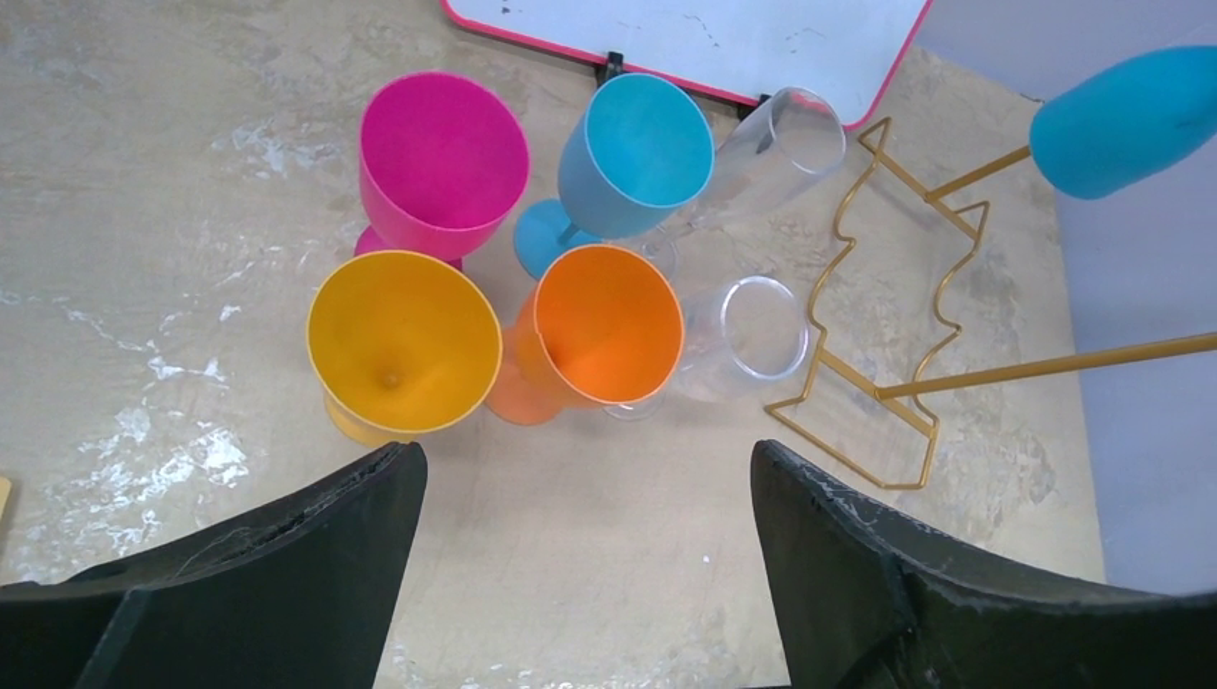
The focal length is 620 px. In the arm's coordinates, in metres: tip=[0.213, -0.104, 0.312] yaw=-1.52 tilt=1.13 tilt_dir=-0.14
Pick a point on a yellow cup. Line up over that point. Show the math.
Yellow cup: pixel (403, 323)
Spot straight below the gripper: (427, 493)
Offset right in the image: about -0.033 m
Offset up in the image: about 0.088 m
Image right, in the arm's axes = (cos(yaw), sin(yaw)) = (cos(-1.52), sin(-1.52)) = (0.051, -0.999)
Image up, in the arm's axes = (-sin(yaw), cos(yaw)) = (0.999, 0.051)
Move = offset right * image right + offset up * image up = -0.033 * (0.051, -0.999) + 0.088 * (0.999, 0.051) = (0.086, 0.037) m
Target = tip + move = (0.213, -0.104) + (0.086, 0.037) = (0.299, -0.067) m
Length of the move = sqrt(0.086^2 + 0.037^2) = 0.094 m
Lined up to begin with (within 0.02 m)? 0.094 >= 0.02, so no
